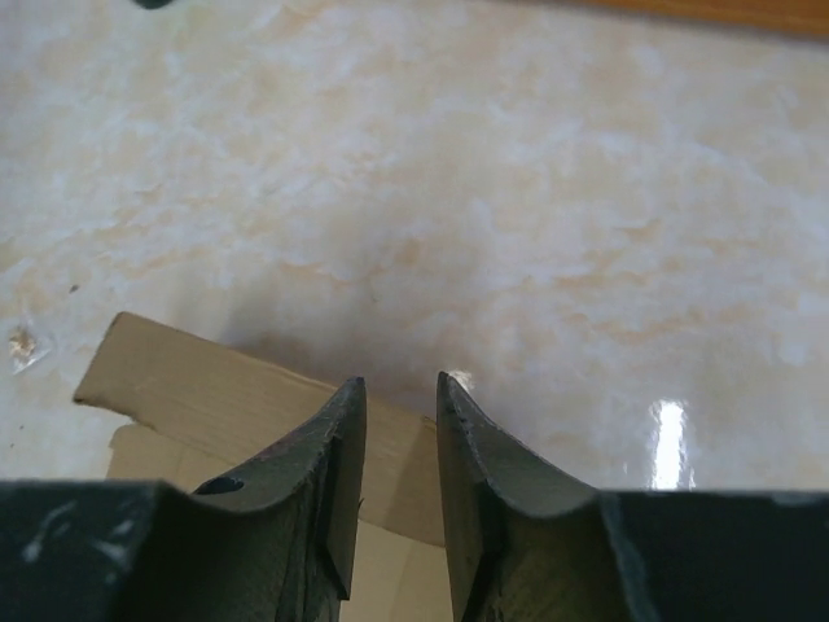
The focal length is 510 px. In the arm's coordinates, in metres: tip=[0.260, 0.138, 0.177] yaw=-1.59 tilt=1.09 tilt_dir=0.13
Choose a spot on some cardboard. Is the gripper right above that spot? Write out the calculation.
Cardboard: at (205, 404)
Where the gripper would land: (477, 402)
Error right in the image: about -0.116 m
Error up in the image: about -0.005 m
Image right, in the arm's axes = (cos(yaw), sin(yaw)) = (cos(-1.59), sin(-1.59)) = (-0.019, -1.000)
Image up, in the arm's axes = (-sin(yaw), cos(yaw)) = (1.000, -0.019)
Move = error right * image right + error up * image up = -0.116 * (-0.019, -1.000) + (-0.005) * (1.000, -0.019) = (-0.003, 0.116) m
Target = tip + move = (0.260, 0.138) + (-0.003, 0.116) = (0.257, 0.254) m
Distance to move = sqrt((-0.003)^2 + 0.116^2) = 0.116 m
Lined up (within 0.02 m)? 0.116 >= 0.02, so no
